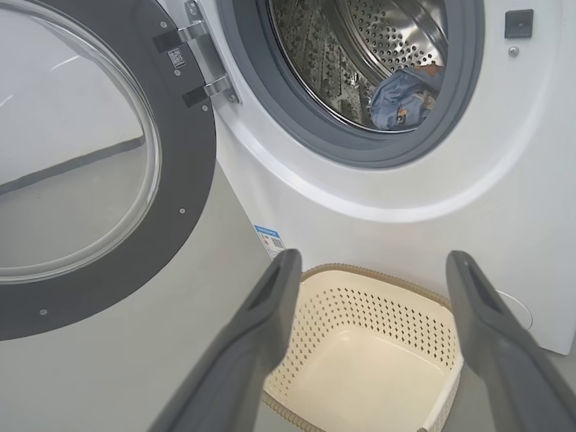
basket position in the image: (363, 306)
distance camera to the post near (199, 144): can't see any post
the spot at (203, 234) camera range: 988 mm
